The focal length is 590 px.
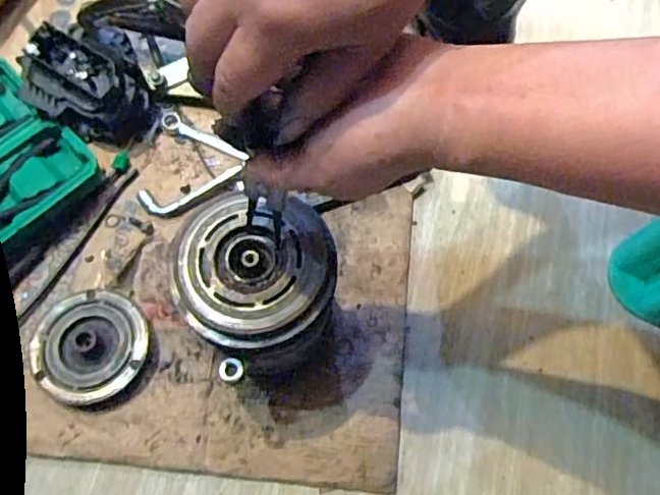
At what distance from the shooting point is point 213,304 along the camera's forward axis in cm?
40.0

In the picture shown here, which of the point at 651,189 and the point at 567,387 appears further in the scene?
the point at 567,387

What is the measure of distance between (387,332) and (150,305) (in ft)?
0.746

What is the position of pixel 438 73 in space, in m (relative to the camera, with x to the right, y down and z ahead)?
(0.050, -0.080, 0.274)

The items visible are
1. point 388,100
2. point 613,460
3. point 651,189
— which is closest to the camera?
point 651,189

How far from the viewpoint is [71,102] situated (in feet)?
1.950

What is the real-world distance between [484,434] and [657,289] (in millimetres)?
205

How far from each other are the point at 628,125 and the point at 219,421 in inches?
16.58

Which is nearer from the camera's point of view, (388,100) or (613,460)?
(388,100)

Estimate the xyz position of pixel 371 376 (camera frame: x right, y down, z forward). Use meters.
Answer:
(0.038, 0.118, 0.545)

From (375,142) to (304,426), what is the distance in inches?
13.02

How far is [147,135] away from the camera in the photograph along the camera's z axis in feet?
2.086

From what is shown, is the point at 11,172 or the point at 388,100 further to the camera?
the point at 11,172

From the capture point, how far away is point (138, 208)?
60.5cm

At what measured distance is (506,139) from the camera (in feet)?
0.862

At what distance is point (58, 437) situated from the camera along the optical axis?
528 millimetres

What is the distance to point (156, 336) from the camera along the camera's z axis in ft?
1.846

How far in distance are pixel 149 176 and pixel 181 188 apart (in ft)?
0.125

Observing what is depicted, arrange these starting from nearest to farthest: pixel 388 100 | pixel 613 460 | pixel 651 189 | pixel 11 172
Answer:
pixel 651 189, pixel 388 100, pixel 613 460, pixel 11 172

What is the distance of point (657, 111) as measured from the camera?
23.6 cm

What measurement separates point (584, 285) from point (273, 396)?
12.45 inches

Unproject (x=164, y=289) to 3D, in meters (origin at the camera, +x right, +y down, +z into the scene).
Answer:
(-0.161, 0.041, 0.578)

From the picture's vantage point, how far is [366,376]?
54.5 centimetres
